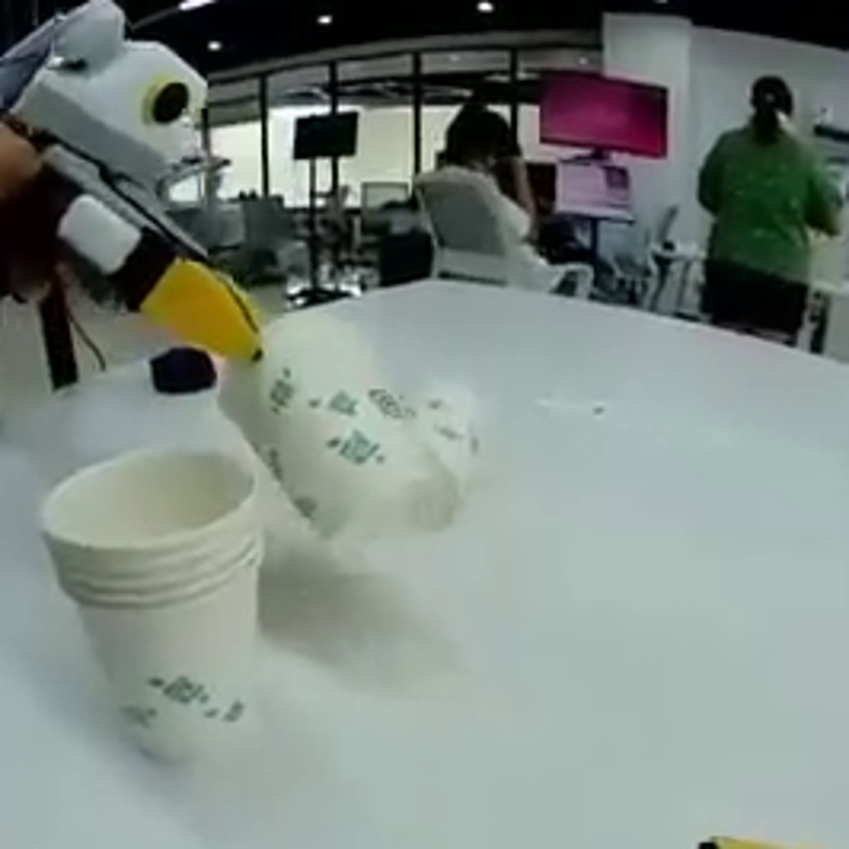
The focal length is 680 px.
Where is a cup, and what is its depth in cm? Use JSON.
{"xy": [126, 576], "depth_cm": 20.0}
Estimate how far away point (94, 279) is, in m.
0.25
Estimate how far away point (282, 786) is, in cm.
23.7
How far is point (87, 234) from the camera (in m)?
0.23
